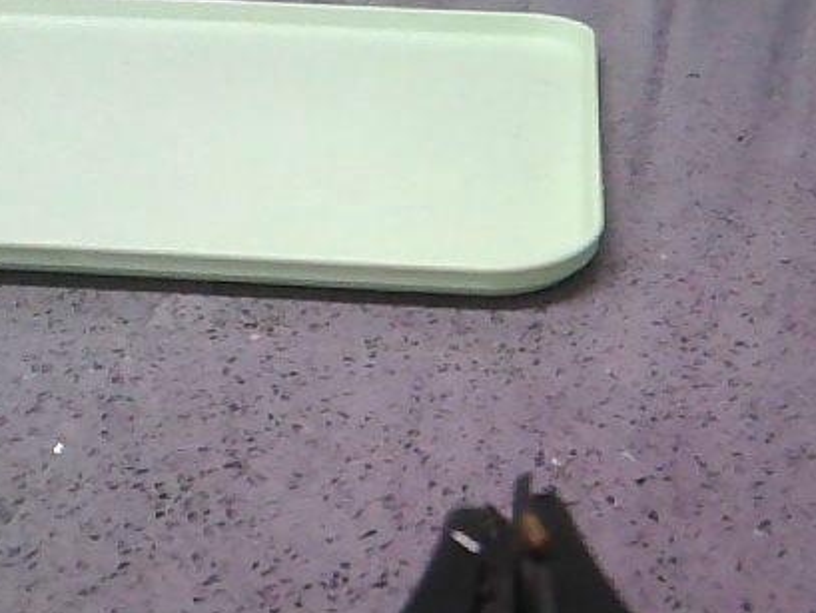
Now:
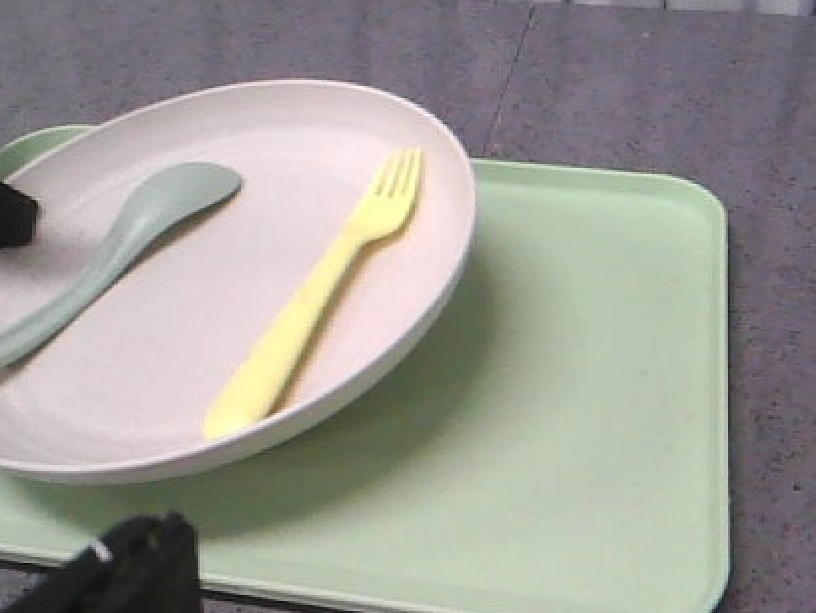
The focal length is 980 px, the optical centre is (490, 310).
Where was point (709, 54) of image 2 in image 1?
out of view
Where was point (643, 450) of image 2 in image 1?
[516, 179]
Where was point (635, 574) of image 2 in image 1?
[508, 252]
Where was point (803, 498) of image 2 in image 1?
[678, 207]
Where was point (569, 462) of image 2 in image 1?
[439, 188]
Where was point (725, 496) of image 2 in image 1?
[597, 186]
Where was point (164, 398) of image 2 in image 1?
out of view
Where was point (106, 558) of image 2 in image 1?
on the gripper
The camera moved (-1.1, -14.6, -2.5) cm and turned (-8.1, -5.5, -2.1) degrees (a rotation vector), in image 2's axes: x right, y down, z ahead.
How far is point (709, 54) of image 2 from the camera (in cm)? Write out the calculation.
In image 1: out of view, so can't triangulate
Depth by eye ≈ 62.2 cm
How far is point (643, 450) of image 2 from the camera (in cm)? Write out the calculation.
In image 1: (516, 179)
Lens distortion: small
Without the rotation = (516, 179) rotated by (8.1, 5.5, 2.1) degrees = (621, 35)
Parallax in y = 35 − 450 = -415 px
Pixels from centre = 35 − 310 = -275 px
Depth = (focal length × move down − pixels from centre × move ahead) / parallax = (980 × (-14.6) − (-275) × (-2.5)) / (-415) = (-14308 − 687.5) / (-415) = -14995.5 / (-415) = 36.1 cm
